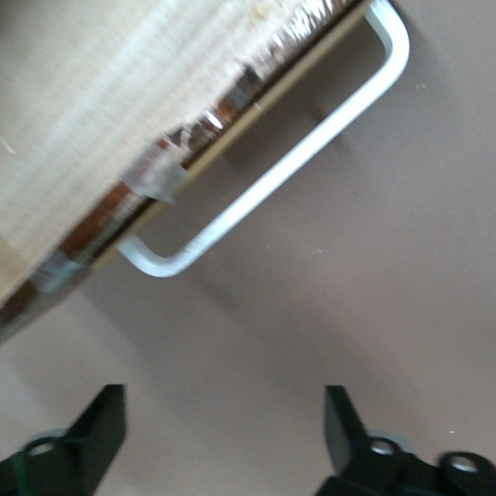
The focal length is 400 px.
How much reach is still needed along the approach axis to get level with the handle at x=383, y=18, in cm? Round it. 2 cm
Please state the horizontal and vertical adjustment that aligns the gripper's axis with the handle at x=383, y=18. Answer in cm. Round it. right by 7 cm; up by 16 cm
